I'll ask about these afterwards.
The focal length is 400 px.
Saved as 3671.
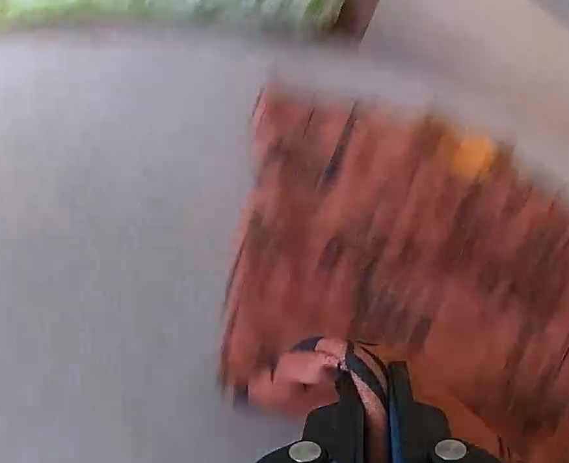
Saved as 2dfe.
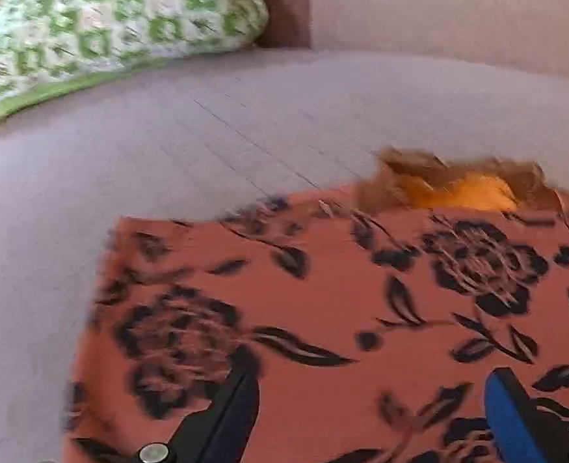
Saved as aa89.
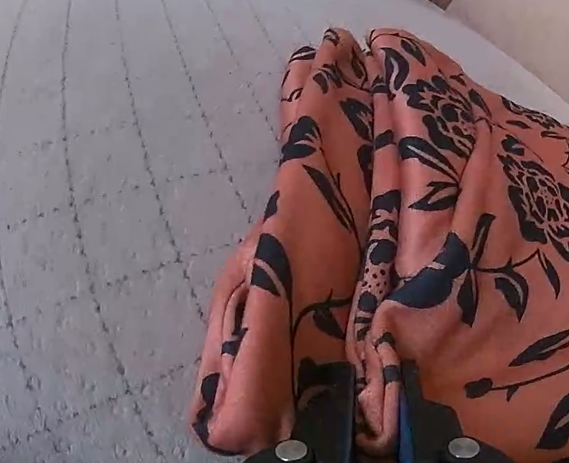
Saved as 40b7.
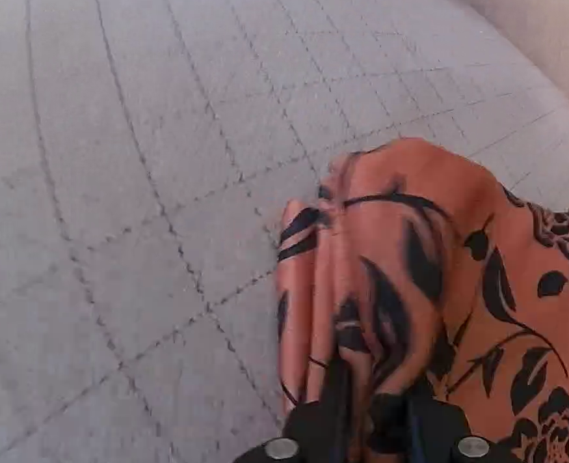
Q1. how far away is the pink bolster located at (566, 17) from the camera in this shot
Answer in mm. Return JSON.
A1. {"result_mm": 426}

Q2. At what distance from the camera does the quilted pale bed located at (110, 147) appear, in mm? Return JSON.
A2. {"result_mm": 129}

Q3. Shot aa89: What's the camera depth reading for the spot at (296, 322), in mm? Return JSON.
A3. {"result_mm": 113}

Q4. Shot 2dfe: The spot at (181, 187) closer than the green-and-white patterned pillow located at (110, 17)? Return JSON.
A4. {"result": true}

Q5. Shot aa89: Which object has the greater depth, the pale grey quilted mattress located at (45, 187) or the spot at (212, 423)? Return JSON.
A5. {"result": "pale grey quilted mattress located at (45, 187)"}

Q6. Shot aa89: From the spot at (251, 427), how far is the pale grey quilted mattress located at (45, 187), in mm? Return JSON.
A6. {"result_mm": 125}

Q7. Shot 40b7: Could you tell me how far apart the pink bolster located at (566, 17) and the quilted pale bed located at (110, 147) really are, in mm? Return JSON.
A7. {"result_mm": 626}

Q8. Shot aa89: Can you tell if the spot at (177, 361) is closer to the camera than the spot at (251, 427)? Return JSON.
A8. {"result": false}

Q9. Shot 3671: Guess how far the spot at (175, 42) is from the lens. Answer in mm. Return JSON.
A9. {"result_mm": 410}

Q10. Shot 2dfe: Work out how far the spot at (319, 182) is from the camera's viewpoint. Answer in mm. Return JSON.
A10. {"result_mm": 301}

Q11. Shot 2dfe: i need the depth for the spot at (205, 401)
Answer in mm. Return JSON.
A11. {"result_mm": 164}

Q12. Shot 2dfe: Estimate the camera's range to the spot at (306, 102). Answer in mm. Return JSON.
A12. {"result_mm": 406}

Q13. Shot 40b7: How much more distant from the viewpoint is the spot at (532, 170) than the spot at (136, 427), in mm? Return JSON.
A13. {"result_mm": 185}

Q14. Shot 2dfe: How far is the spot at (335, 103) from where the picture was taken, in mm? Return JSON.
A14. {"result_mm": 400}

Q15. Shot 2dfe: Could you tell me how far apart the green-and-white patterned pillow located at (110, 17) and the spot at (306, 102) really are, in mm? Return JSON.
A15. {"result_mm": 287}

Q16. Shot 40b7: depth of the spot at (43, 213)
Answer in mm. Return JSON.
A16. {"result_mm": 109}

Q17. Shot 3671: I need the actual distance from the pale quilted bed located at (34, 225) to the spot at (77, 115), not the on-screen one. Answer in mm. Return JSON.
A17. {"result_mm": 117}

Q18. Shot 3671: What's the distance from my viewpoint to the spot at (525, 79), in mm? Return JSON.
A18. {"result_mm": 562}

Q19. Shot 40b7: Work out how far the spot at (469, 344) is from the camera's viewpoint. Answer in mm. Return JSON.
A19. {"result_mm": 123}

